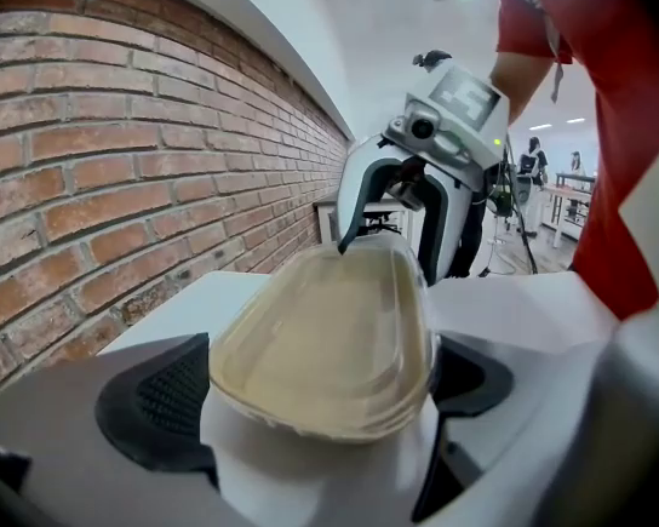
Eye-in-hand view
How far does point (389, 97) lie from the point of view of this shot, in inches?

Depth: 85.8in.

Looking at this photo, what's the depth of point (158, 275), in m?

Close to 0.268m.

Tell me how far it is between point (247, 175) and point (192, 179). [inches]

Roughly 8.5in in a straight line.

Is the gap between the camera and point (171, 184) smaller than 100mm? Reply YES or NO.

NO

